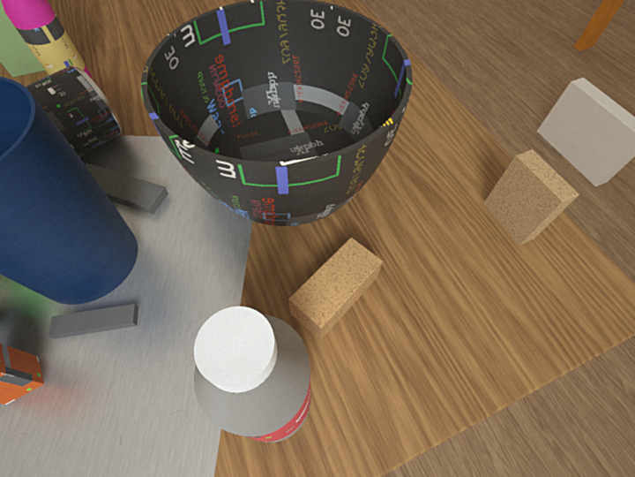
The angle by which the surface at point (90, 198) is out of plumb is 2 degrees.
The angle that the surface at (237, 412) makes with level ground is 64 degrees.
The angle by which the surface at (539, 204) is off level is 90 degrees.
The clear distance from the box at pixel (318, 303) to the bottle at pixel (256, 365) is 2.7 cm.
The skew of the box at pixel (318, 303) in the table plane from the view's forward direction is 41 degrees.
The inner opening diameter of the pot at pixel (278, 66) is 20.6 cm.
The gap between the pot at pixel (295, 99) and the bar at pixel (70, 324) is 10.9 cm.
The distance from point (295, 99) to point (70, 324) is 31.3 cm.
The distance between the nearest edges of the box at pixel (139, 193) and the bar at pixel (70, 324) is 9.4 cm.
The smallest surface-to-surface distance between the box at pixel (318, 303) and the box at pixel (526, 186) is 13.8 cm.
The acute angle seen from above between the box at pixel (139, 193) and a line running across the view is 20 degrees.
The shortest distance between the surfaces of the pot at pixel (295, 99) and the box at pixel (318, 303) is 3.2 cm.
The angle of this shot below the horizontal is 59 degrees.
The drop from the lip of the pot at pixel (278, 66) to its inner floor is 10.7 cm.
